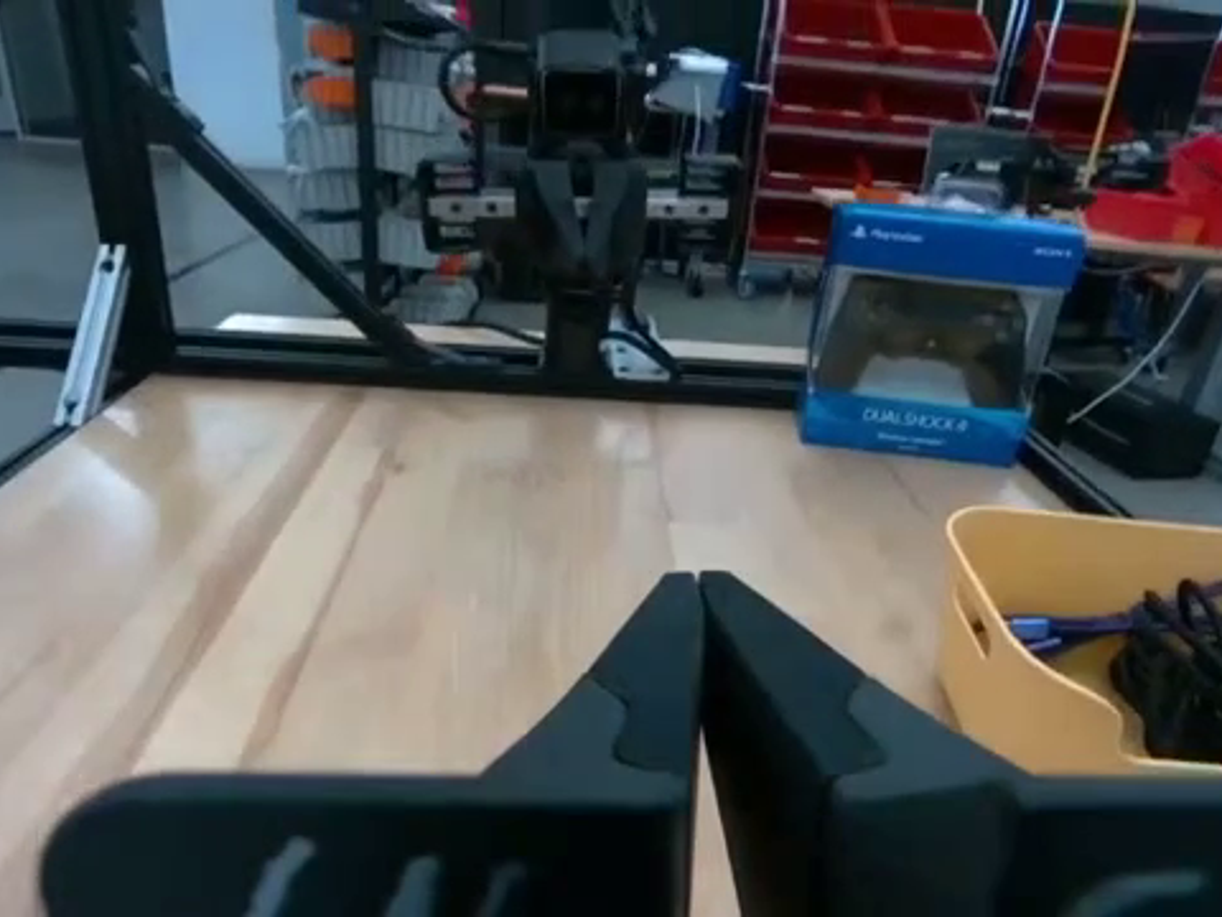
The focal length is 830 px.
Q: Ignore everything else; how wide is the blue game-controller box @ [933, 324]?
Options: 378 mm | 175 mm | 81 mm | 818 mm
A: 175 mm
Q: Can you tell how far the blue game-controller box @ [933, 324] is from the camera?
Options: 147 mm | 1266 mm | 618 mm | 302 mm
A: 618 mm
